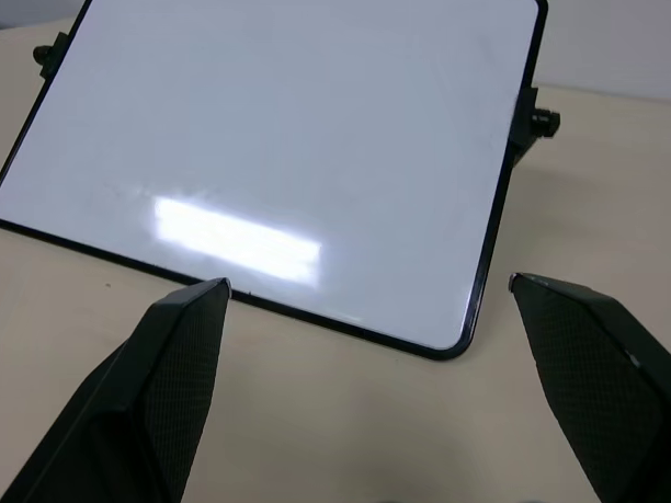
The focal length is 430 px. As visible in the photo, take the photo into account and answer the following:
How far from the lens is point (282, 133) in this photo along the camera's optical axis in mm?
232

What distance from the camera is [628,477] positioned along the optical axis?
6.6 centimetres

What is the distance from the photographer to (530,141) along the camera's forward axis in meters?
0.223

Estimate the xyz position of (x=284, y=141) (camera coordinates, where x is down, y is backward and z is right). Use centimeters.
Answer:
(-5.8, -23.1, -2.7)

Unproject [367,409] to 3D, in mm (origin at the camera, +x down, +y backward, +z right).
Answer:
(64, -175, 13)

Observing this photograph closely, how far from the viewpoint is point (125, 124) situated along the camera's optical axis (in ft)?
0.807

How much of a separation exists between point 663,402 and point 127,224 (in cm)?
23.5

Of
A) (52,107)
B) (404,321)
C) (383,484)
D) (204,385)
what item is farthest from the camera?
(52,107)

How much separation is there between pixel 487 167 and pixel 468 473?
0.139 metres

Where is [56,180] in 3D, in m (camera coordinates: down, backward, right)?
(-0.041, -0.244, -0.161)

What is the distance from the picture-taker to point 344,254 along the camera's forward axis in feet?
0.695

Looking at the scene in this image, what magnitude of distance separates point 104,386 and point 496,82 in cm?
22.8

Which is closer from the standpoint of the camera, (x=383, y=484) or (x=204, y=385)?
(x=204, y=385)

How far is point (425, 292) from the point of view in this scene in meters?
0.203

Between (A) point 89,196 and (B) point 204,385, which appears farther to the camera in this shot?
(A) point 89,196

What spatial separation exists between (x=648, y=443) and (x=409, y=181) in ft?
0.550

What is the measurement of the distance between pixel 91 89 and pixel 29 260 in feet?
0.356

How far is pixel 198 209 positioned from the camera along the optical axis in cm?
22.7

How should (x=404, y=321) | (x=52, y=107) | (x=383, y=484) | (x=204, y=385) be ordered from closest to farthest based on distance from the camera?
(x=204, y=385)
(x=383, y=484)
(x=404, y=321)
(x=52, y=107)

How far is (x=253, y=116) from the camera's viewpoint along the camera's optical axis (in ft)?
0.776

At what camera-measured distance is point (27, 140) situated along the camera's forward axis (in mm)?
253

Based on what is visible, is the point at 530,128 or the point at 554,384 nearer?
the point at 554,384

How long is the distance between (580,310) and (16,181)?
29.1cm
